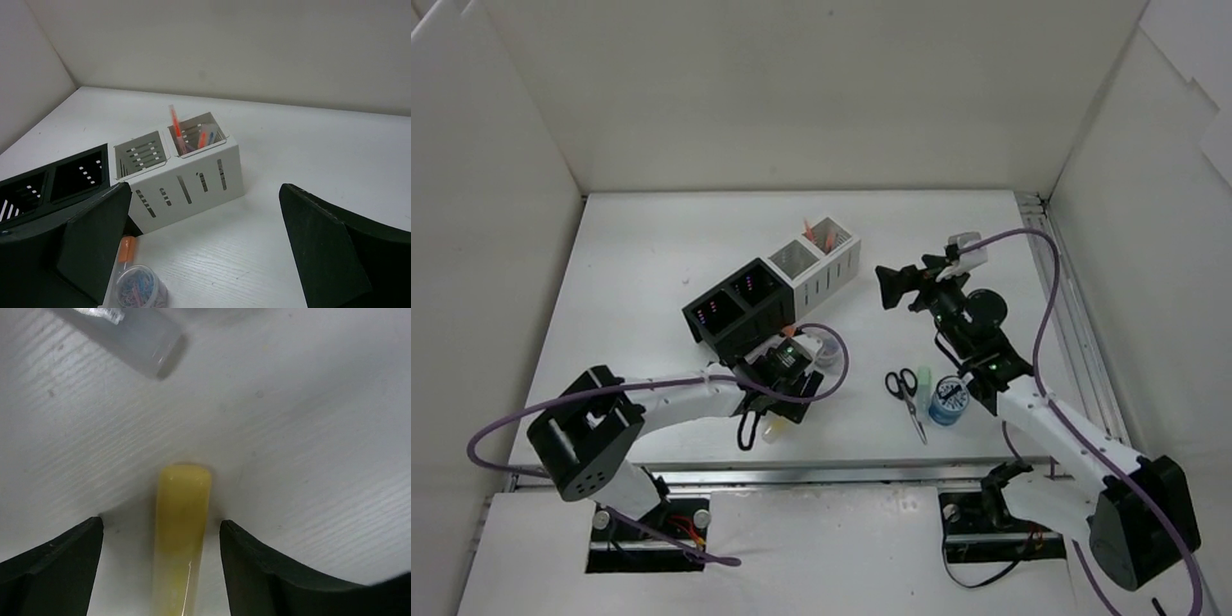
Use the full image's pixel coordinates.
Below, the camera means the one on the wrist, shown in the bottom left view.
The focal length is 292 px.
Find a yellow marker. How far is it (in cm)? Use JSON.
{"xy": [179, 561], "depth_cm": 14.6}
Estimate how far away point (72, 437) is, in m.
0.133
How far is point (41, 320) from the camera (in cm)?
11.7
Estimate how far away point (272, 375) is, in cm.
12.4
